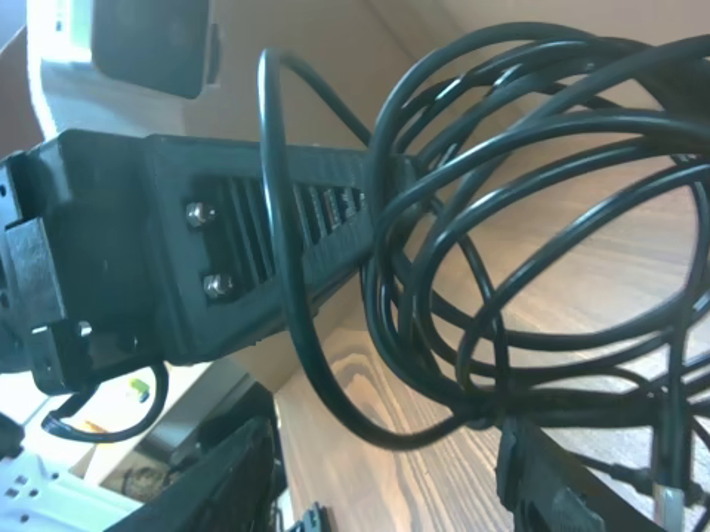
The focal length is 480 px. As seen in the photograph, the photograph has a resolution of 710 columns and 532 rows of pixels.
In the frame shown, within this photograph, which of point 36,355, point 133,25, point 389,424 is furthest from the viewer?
point 389,424

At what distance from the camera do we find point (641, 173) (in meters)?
0.597

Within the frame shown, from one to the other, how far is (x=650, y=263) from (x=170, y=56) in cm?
50.7

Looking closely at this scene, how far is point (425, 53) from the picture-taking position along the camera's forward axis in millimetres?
887

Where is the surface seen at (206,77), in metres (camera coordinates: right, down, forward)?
(-0.054, -0.069, 0.180)

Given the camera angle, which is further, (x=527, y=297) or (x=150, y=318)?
(x=527, y=297)

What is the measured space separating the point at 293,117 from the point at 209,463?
33.67 inches

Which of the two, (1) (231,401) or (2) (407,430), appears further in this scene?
(1) (231,401)

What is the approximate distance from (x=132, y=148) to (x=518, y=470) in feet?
0.416

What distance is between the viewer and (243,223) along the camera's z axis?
5.42 inches

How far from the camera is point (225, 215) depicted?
138 mm

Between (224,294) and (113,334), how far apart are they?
31mm

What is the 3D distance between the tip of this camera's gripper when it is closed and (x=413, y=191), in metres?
0.059

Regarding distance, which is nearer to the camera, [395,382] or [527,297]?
[527,297]

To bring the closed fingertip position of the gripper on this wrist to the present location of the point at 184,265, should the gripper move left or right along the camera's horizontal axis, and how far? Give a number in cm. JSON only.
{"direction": "left", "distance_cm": 5.4}

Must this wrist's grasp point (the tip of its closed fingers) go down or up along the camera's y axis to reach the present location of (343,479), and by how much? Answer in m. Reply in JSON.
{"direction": "down", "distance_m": 0.254}

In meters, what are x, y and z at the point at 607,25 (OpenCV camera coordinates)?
(0.342, -0.326, 0.618)

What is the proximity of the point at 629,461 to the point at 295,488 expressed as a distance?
50.1cm

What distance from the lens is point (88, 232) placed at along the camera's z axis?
13.0 cm

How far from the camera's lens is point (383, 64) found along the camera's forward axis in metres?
0.880

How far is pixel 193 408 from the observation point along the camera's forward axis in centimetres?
226.7

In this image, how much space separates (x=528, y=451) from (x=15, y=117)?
97.8 cm

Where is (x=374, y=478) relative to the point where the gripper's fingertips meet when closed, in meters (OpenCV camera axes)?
(0.019, 0.234, 0.510)

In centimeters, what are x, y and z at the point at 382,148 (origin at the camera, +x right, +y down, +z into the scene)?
(0.7, -3.0, 12.3)

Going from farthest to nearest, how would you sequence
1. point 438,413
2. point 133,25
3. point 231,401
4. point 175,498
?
point 231,401
point 438,413
point 133,25
point 175,498

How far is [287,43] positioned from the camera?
840 mm

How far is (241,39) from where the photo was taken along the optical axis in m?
0.826
